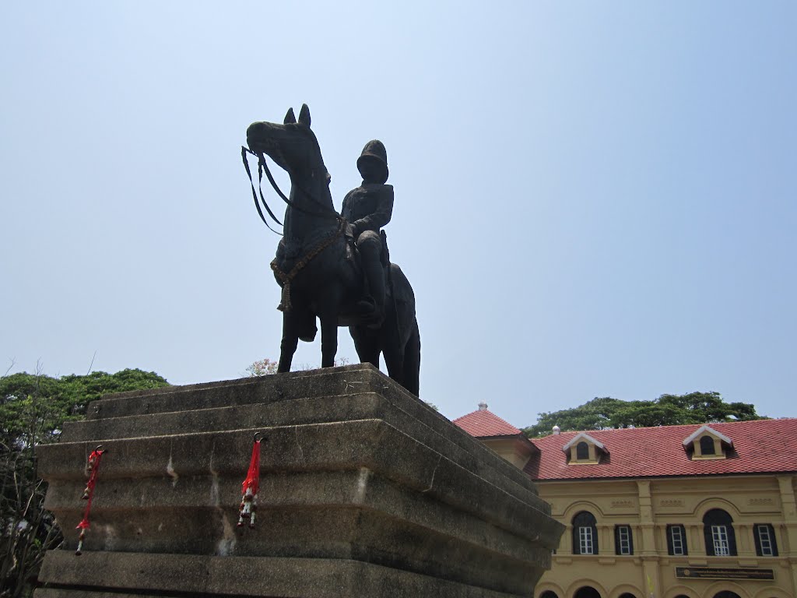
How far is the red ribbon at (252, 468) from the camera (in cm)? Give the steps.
Edges: (259, 439), (251, 493)
Actual size ~ 32.2 cm
Size in the image = sqrt((259 - 251)**2 + (493 - 439)**2) = 55 px
Focal length ~ 650 px
Distance = focal length * actual size / size in the image = 650 * 32.2 / 55 = 380.5 cm
